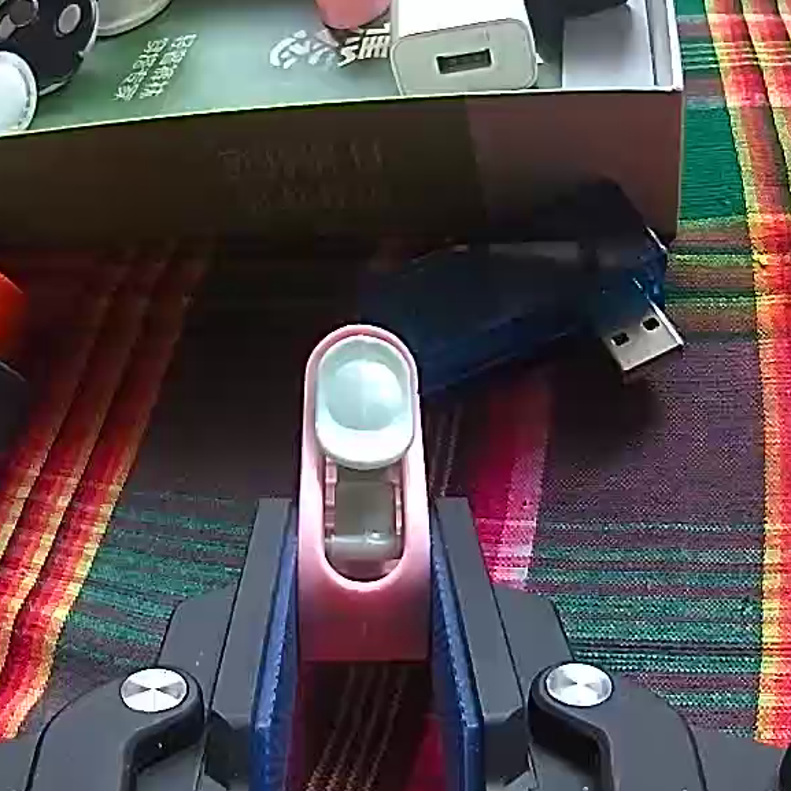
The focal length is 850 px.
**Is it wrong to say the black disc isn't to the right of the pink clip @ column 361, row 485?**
no

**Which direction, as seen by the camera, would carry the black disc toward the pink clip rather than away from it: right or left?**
right

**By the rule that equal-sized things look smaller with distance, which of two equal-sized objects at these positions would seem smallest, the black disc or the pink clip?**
the black disc

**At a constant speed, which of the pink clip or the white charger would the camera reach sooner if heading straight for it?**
the pink clip

